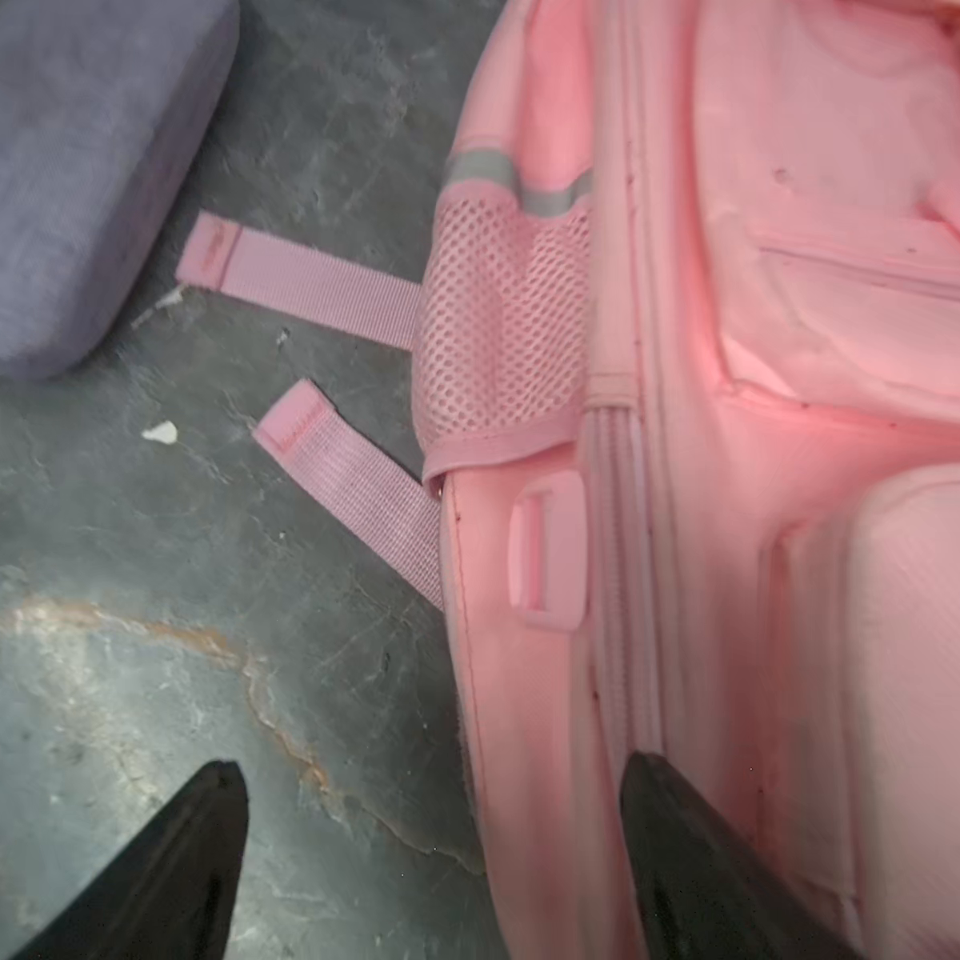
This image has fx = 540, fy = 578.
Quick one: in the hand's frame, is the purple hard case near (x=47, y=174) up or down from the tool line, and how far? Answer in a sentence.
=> For the arm to point straight at the purple hard case near (x=47, y=174), its up/down shift in the gripper's frame is 9.1 cm up.
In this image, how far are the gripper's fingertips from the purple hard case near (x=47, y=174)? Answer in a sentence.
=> Measured at the fingertips, my distance to the purple hard case near (x=47, y=174) is 17.9 cm.
